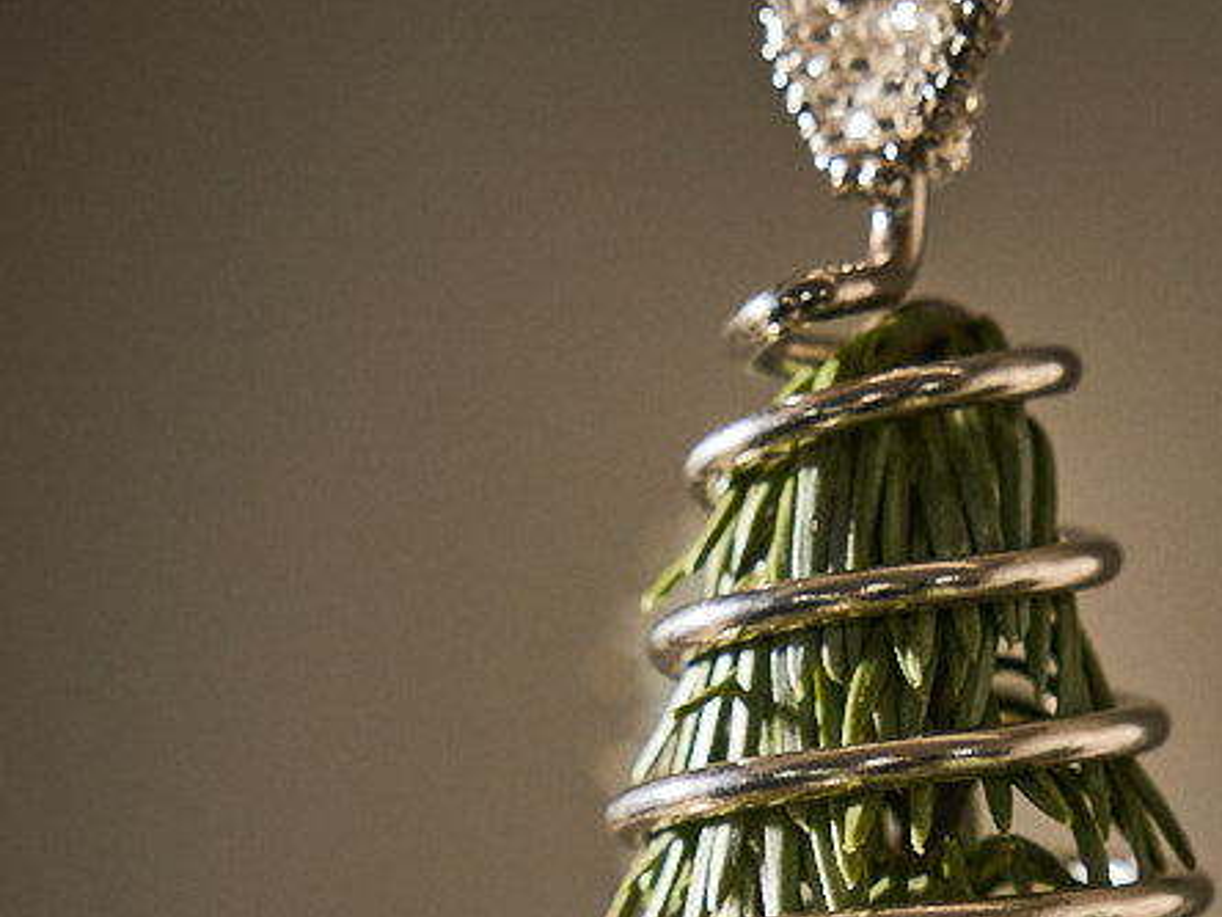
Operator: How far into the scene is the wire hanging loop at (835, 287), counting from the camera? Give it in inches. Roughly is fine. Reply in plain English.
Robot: The camera sees the wire hanging loop at (835, 287) at a depth of 8in.
